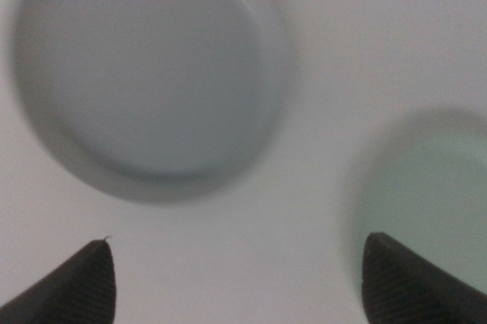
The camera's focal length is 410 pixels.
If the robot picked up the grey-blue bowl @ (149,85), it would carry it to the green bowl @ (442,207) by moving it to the right in the frame.
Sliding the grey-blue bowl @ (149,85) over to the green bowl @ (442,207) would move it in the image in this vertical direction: down.
